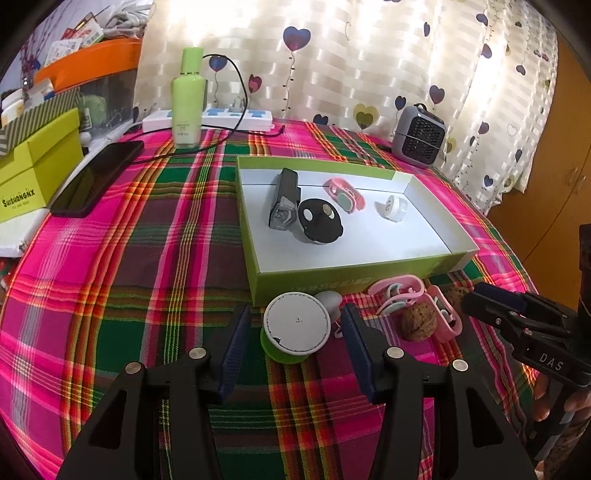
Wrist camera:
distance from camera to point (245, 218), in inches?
5.8 in.
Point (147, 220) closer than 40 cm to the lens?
Yes.
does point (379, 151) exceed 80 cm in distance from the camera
No.
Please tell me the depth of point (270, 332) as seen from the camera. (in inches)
4.0 in.
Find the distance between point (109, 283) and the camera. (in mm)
124 mm.
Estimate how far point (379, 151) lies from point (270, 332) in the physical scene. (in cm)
47.0 cm.
